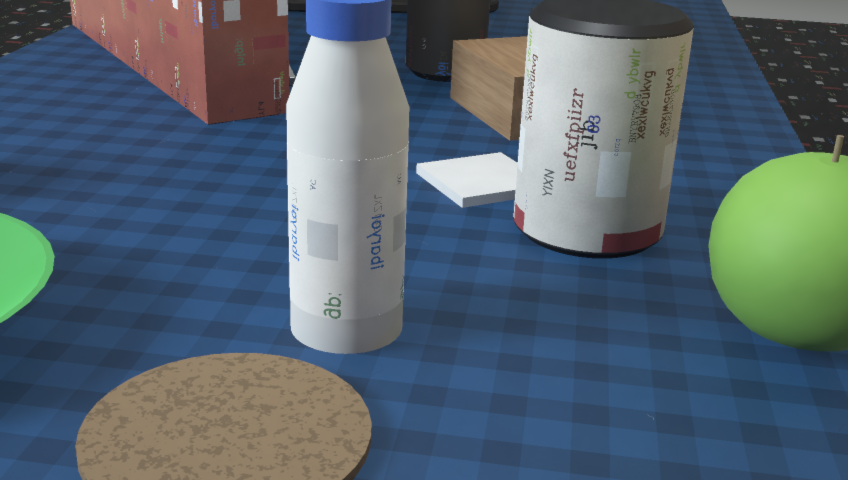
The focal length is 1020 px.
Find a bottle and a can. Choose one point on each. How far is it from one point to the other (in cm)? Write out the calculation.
Bottle: pixel (347, 181), depth ~ 36.5 cm
Can: pixel (600, 124), depth ~ 45.1 cm
Offset in the image plane ~ 10.9 cm
Depth offset = 45.1 - 36.5 = 8.6 cm
Distance = sqrt(offset in the image plane**2 + depth offset**2) = sqrt(10.9**2 + 8.6**2) = 13.9 cm
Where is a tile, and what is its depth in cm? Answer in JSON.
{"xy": [473, 178], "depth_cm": 55.6}
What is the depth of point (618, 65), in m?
0.439
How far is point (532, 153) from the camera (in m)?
0.477
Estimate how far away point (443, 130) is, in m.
0.648
